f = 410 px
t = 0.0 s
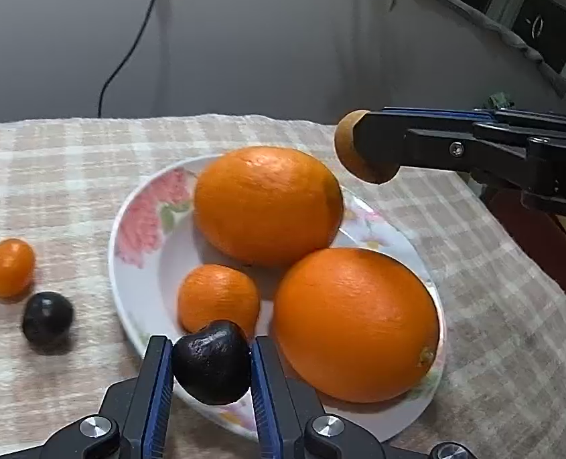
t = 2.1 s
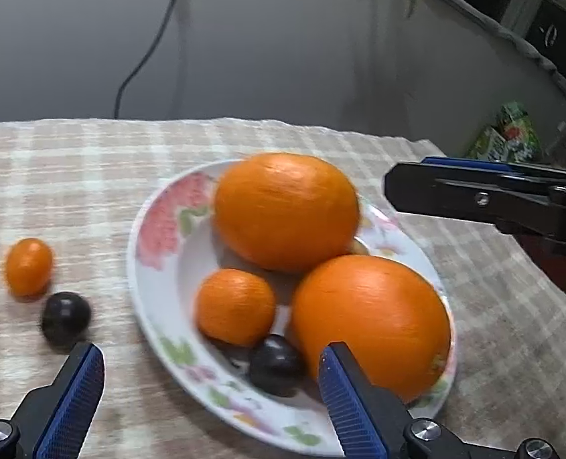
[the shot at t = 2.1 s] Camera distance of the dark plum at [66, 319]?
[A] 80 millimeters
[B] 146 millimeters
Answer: B
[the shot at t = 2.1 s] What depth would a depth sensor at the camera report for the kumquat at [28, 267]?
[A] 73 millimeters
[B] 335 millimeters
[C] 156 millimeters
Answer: C
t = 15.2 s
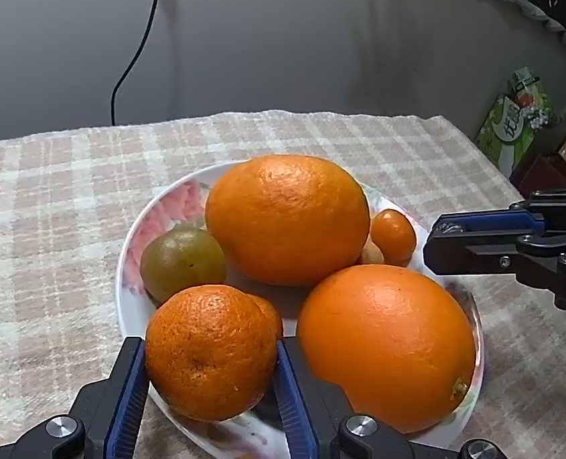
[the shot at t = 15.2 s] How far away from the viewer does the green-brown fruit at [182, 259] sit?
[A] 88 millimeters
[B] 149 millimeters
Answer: B
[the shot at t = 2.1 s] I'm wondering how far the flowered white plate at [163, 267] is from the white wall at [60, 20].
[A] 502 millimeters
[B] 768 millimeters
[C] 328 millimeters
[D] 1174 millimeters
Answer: C
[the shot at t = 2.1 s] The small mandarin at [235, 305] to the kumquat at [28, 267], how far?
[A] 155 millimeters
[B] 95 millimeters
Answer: B
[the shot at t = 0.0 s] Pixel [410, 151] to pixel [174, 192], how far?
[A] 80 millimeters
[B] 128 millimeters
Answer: B
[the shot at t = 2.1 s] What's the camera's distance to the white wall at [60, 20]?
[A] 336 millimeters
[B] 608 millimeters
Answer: A
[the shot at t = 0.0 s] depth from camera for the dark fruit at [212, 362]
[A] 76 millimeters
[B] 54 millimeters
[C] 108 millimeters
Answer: C
